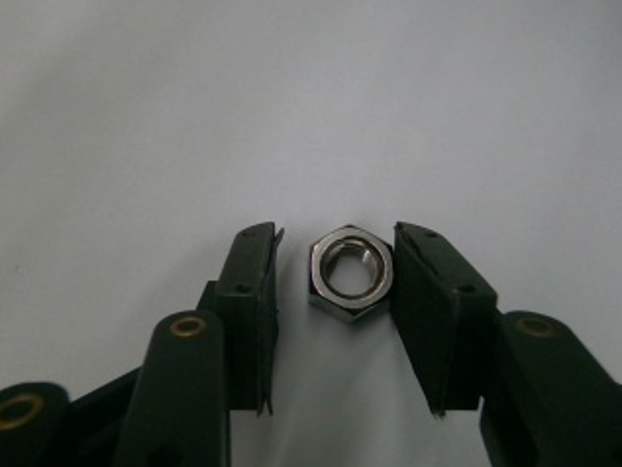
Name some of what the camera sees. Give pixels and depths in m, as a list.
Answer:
- steel hex nut (352, 271): 0.102 m

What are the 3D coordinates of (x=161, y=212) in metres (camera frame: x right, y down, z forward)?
(-0.041, -0.006, 0.115)

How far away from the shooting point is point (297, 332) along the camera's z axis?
10.5cm

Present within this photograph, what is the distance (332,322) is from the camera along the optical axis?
107 millimetres

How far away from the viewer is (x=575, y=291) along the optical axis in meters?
0.113

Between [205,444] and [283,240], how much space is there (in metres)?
0.070

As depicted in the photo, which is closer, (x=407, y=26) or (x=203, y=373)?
(x=203, y=373)

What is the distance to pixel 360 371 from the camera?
0.338 feet

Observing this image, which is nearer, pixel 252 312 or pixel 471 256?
pixel 252 312

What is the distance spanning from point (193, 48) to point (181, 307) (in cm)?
8.4

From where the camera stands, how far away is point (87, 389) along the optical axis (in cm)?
9.9

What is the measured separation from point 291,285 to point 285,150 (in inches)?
1.59

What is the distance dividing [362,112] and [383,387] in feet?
0.255

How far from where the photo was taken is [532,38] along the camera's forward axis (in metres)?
0.141

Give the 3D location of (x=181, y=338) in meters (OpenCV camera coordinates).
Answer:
(-0.020, 0.016, 0.064)

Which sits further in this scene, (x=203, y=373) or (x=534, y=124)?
(x=534, y=124)

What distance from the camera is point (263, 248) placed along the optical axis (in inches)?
3.30

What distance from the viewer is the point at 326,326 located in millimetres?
106
